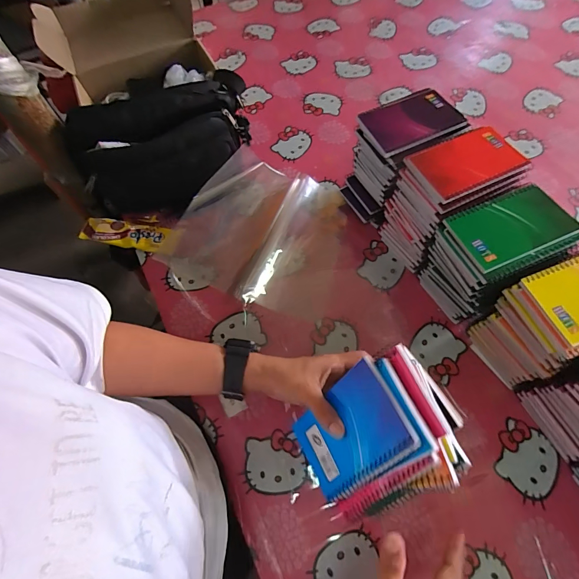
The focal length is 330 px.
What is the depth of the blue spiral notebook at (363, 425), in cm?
31.8
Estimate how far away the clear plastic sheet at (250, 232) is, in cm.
56.9
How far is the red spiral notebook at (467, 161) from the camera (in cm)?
43.7
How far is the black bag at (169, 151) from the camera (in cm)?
56.4
